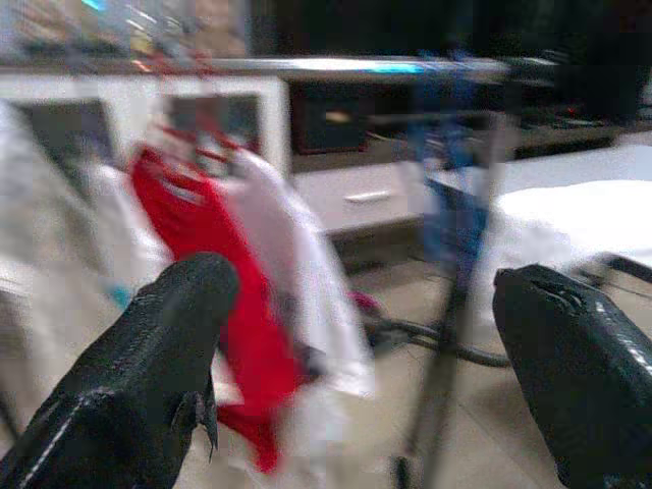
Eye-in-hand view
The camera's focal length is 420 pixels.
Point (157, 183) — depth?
18.9 in
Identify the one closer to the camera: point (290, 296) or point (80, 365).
point (80, 365)
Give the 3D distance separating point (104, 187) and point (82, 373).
16.1 in
